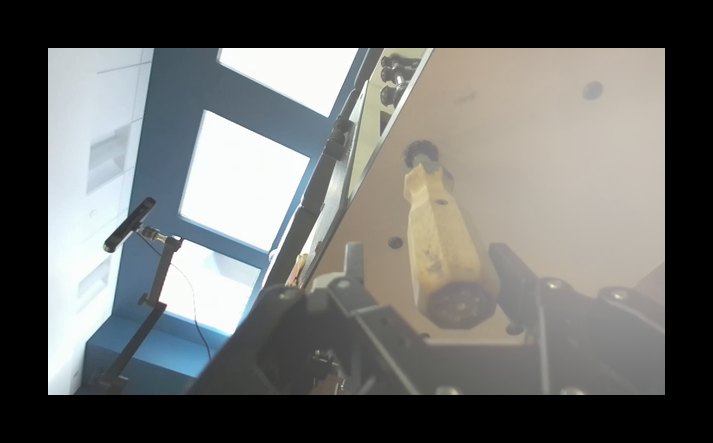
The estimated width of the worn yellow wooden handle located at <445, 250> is 0.034 m.
